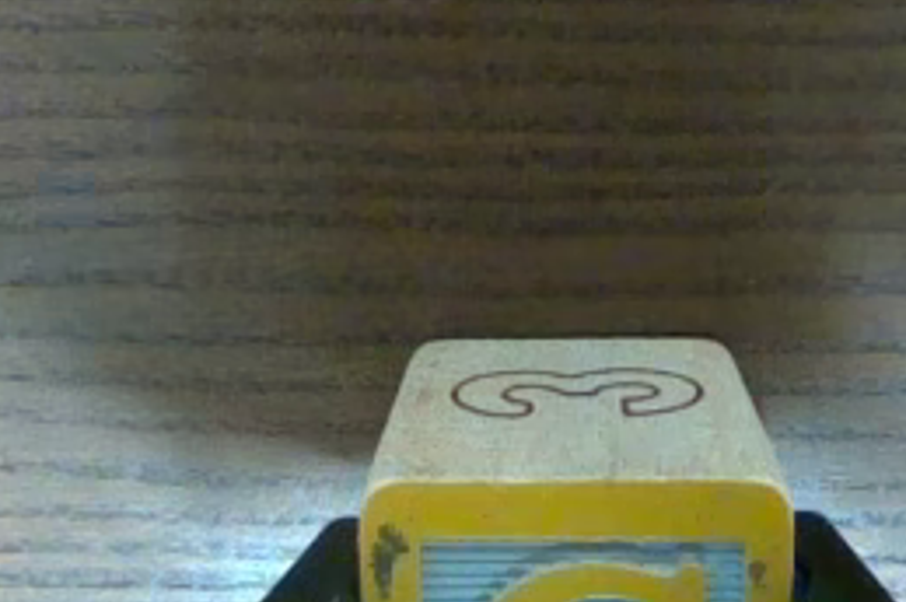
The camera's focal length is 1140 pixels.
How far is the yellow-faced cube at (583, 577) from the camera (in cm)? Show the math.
True size ≈ 2.8 cm
Endpoints: (365, 577), (788, 577)
Apparent size = 788 - 365 = 423 px
Depth = focal length × true size / apparent size = 1140 × 2.8 / 423 = 7.5 cm
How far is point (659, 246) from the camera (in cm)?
10.5
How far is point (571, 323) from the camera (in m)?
0.107
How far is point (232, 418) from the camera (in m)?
0.107
